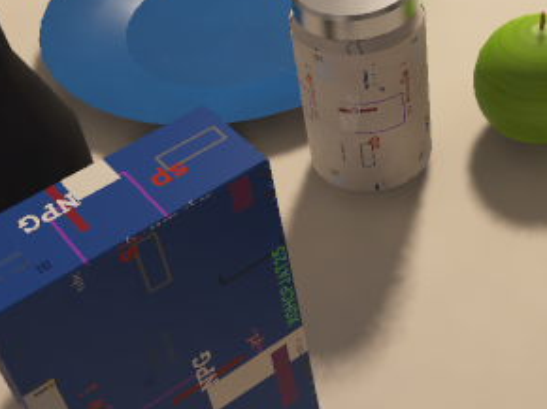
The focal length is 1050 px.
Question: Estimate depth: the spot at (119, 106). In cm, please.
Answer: Approx. 63.6cm

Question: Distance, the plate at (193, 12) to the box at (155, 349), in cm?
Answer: Approx. 42.2cm

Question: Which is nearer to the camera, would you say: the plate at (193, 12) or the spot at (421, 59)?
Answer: The spot at (421, 59)

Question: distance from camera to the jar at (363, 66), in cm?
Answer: Approx. 51.1cm

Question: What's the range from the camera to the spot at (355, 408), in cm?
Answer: Approx. 47.9cm

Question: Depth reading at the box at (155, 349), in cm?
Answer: Approx. 33.6cm

